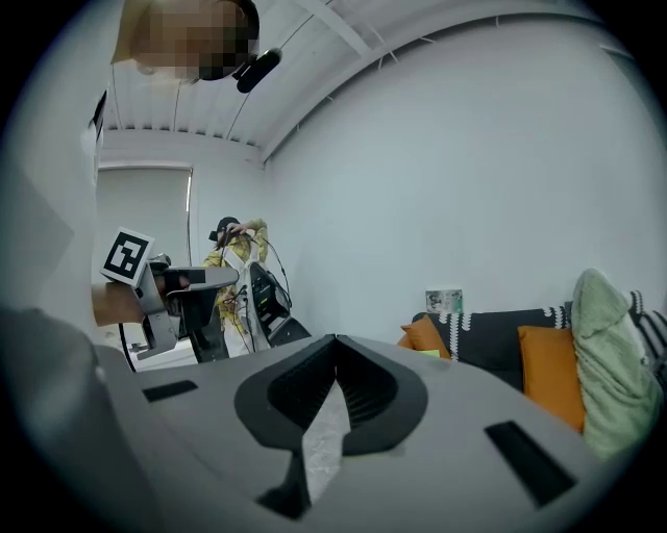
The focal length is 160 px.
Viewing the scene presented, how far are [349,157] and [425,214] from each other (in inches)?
31.79

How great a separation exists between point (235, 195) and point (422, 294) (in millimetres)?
2480

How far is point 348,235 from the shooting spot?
1.28 meters

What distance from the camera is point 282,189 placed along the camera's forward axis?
193.2 cm

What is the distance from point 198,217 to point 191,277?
2.19m

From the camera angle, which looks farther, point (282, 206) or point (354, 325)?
point (282, 206)

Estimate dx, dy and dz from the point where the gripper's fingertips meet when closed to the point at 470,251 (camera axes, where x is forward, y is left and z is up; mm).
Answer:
(591, -744, 113)

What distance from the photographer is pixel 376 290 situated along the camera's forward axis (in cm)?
114.1

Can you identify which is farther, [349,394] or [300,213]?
[300,213]

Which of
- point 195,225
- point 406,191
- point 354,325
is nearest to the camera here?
point 406,191

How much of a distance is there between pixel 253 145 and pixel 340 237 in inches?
87.78

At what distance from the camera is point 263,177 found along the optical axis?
7.204ft

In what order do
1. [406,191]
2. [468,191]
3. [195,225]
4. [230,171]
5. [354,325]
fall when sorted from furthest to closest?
[230,171] → [195,225] → [354,325] → [406,191] → [468,191]

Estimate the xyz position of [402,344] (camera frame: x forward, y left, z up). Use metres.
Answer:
(0.784, -0.382, -0.458)

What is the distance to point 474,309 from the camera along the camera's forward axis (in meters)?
0.69

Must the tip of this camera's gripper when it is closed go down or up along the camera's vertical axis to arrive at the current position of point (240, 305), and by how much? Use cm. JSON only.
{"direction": "down", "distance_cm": 18.8}

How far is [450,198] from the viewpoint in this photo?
741mm

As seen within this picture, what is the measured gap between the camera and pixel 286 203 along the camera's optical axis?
6.199 ft

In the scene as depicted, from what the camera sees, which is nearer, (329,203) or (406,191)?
(406,191)

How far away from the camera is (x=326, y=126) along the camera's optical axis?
4.363 ft

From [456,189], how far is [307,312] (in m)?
1.75

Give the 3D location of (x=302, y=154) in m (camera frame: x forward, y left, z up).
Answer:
(1.619, 0.374, 1.268)

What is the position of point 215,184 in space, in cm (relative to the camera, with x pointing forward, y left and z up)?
(171.7, 162.8, 106.2)

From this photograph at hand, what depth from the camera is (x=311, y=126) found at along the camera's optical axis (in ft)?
4.89

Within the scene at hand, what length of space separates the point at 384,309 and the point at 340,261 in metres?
0.54

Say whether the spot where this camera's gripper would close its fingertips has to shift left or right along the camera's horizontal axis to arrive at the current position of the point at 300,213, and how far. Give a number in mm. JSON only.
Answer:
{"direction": "left", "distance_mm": 373}

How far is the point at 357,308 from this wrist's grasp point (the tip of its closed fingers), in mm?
1229
